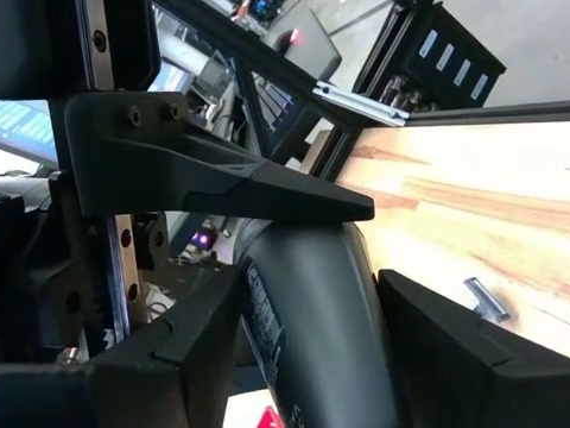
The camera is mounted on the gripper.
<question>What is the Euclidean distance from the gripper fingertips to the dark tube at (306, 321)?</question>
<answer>About 1 inch.</answer>
